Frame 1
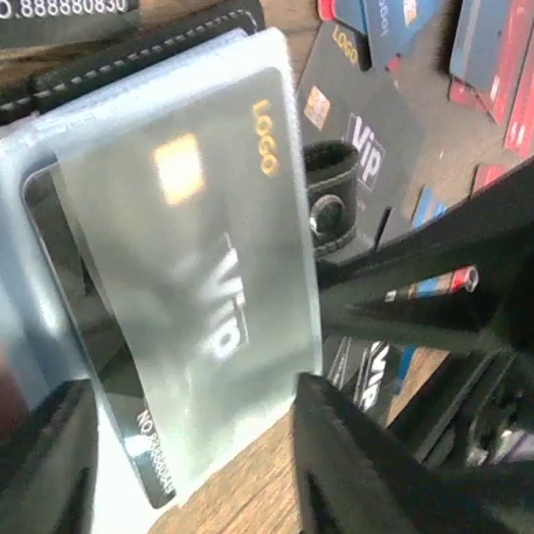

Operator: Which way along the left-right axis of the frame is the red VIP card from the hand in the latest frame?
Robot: Right
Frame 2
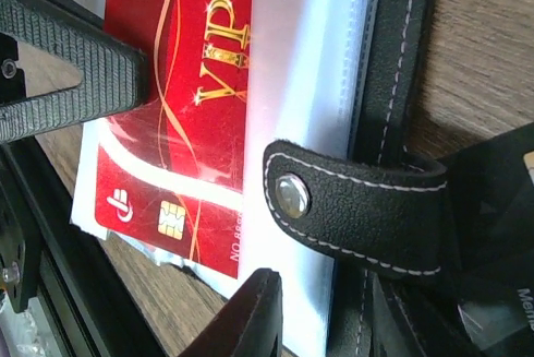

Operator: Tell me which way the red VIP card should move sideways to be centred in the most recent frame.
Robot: Right
